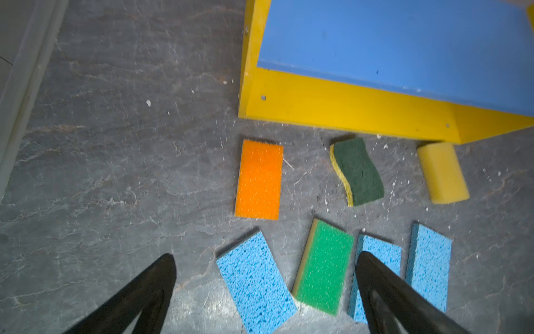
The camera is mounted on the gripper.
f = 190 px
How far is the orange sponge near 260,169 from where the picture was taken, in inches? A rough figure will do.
~12 inches.

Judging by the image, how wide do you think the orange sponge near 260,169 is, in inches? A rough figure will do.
~3 inches.

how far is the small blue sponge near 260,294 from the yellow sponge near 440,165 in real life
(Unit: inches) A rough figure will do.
~16 inches.

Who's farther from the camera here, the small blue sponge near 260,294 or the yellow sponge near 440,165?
The yellow sponge.

